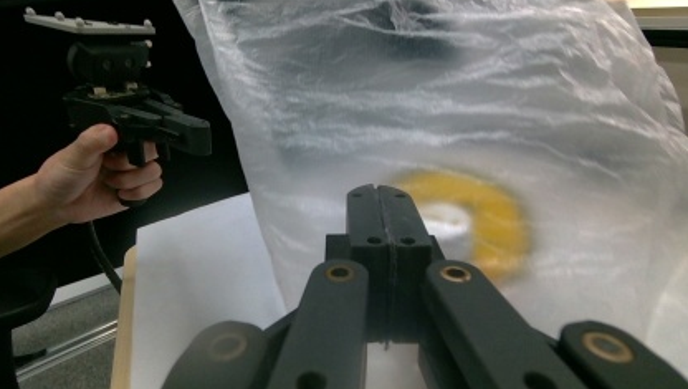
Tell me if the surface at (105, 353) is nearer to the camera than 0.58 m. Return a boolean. false
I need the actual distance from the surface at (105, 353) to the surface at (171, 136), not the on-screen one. about 1.34 m
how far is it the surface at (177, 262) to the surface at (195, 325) about 0.12 m
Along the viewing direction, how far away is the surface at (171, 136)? about 0.27 m
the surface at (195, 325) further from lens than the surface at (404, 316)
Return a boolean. true
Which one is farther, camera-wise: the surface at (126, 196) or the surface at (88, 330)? the surface at (88, 330)
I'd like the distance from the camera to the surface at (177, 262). about 0.45 m
